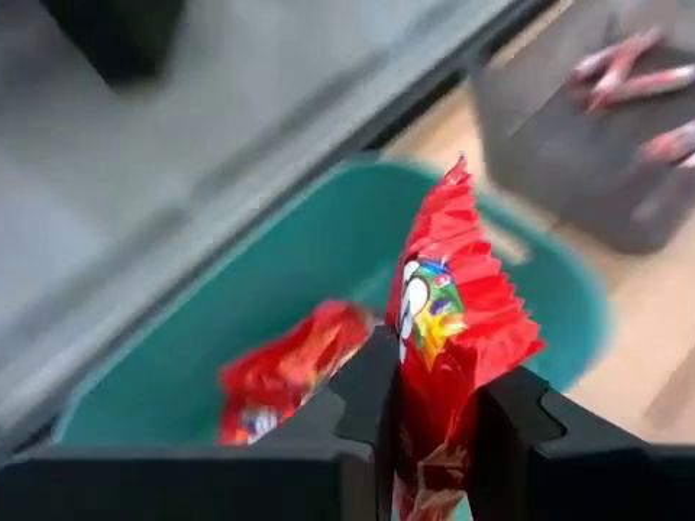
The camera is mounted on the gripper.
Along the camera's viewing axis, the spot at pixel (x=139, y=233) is 1.675 meters out.
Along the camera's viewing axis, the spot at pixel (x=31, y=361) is 1.495 meters out.
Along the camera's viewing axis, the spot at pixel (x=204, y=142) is 1.852 meters out.
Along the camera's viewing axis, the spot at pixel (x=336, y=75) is 1.865 meters out.
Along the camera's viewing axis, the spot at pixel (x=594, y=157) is 0.291 meters out.
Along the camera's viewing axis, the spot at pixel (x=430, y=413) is 0.076 meters out.
